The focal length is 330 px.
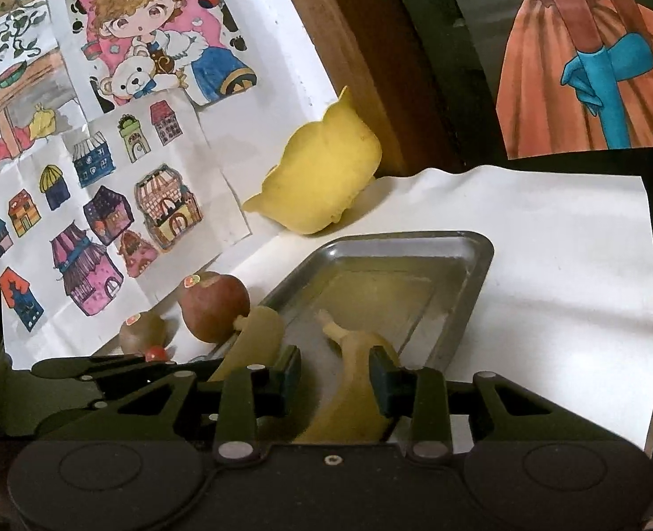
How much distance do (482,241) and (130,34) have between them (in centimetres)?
51.9

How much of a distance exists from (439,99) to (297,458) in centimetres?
70.1

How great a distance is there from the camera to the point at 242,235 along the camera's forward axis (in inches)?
19.34

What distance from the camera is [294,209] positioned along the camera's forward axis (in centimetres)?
39.2

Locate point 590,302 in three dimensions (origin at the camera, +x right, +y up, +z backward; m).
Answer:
(0.175, -0.023, -0.168)

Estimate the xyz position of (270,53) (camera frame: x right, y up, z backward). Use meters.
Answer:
(-0.099, 0.368, -0.488)

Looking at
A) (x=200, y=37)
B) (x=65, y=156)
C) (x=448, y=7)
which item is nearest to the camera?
(x=65, y=156)

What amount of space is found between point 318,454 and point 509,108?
0.718 meters

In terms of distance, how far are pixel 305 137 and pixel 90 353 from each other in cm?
36.9

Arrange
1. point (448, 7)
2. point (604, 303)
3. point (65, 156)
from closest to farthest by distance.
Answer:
point (604, 303) < point (65, 156) < point (448, 7)

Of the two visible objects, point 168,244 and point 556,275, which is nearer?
point 556,275

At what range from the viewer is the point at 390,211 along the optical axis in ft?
1.377

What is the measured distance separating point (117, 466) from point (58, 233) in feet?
1.307

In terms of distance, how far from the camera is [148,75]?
1.182ft

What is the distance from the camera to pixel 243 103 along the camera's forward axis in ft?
1.543

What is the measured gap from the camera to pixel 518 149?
0.595 metres

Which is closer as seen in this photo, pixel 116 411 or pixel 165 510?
pixel 165 510

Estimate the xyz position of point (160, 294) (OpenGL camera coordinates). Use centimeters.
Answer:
(-21.8, -3.7, -39.9)

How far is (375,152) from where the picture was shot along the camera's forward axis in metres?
0.382

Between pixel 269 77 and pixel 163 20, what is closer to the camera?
pixel 163 20

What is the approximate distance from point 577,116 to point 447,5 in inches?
13.51

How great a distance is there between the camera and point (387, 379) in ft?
0.333

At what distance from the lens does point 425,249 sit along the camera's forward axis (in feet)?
0.980
